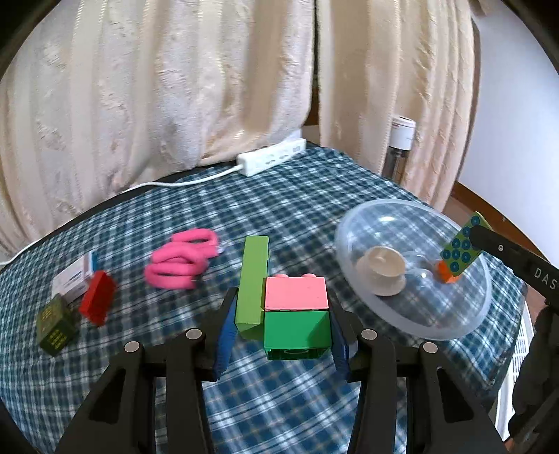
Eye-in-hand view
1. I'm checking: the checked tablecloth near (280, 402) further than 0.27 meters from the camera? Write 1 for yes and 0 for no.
0
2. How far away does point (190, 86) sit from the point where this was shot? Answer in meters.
0.296
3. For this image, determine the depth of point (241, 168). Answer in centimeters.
42.4
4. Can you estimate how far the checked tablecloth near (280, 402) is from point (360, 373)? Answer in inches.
4.7
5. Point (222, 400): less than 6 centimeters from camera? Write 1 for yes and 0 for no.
0
